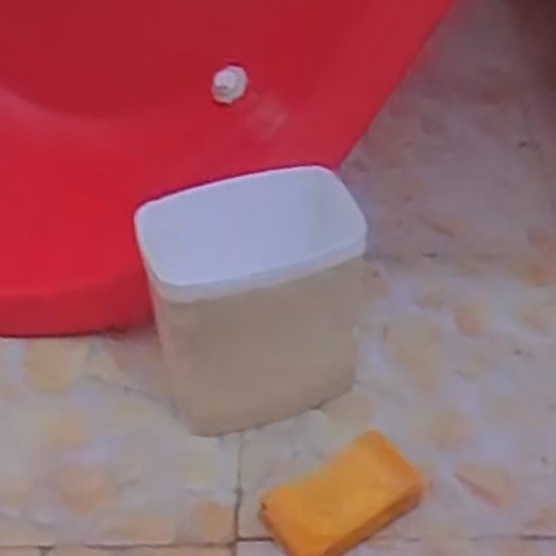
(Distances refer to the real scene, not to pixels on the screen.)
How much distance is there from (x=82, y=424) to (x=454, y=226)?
39.2 cm

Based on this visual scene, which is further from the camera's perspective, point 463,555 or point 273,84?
point 273,84

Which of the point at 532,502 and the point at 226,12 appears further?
the point at 226,12

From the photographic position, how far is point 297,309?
0.612 metres

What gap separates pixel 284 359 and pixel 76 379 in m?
0.189

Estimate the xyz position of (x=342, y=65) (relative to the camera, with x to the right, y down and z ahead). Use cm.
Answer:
(6.3, -20.7, 87.6)

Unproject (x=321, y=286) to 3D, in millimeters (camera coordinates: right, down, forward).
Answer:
(30, 6, 608)

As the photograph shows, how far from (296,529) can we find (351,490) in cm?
4.7

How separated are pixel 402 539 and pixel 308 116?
49.0 centimetres

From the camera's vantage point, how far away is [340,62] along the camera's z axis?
872 mm

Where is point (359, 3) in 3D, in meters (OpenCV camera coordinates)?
(0.068, -0.226, 0.742)

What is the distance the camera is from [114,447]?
68.2 centimetres

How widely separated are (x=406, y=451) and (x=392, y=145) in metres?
0.361

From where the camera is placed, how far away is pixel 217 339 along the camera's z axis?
61.4cm

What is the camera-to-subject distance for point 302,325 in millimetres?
628

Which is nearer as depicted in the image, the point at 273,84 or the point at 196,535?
the point at 196,535

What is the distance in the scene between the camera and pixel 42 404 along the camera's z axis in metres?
0.706

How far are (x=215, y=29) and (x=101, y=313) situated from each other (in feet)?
0.884

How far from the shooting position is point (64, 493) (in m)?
0.654

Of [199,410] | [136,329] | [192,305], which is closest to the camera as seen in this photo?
[192,305]

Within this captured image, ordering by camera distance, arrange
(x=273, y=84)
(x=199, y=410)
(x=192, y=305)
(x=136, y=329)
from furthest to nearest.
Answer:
(x=273, y=84) → (x=136, y=329) → (x=199, y=410) → (x=192, y=305)

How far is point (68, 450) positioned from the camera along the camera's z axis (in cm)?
67.7

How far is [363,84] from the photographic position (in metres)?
0.934
